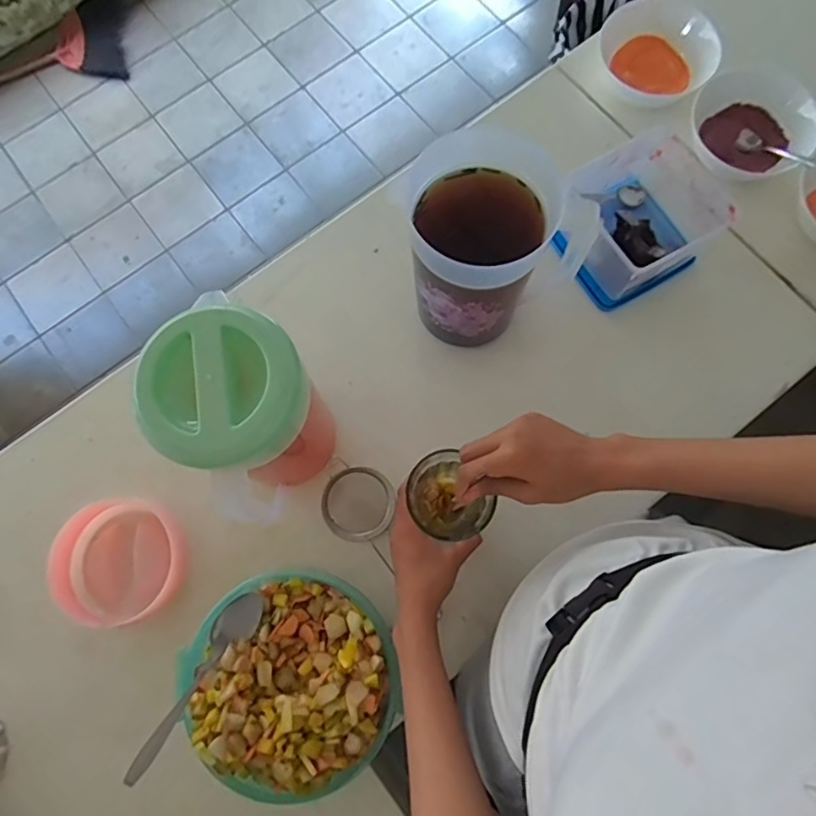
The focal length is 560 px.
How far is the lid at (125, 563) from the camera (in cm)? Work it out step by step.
Edges: (47, 563), (186, 563)
Physical span parallel to the image plane: about 15.0 cm
Span in the image = 186 - 47 = 139 px
Distance = focal length * physical span / span in the image = 560 * 15.0 / 139 = 60.4 cm
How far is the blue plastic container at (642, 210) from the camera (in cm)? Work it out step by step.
Edges: (576, 279), (729, 193)
Physical span parallel to the image plane: about 20.1 cm
Span in the image = sqrt((729 - 576)^2 + (279 - 193)^2) = 176 px
Distance = focal length * physical span / span in the image = 560 * 20.1 / 176 = 64.0 cm
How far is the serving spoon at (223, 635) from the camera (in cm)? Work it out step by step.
Edges: (263, 599), (123, 779)
Physical span parallel to the image plane: about 21.0 cm
Span in the image = sqrt((263 - 123)^2 + (779 - 599)^2) = 228 px
Distance = focal length * physical span / span in the image = 560 * 21.0 / 228 = 51.6 cm
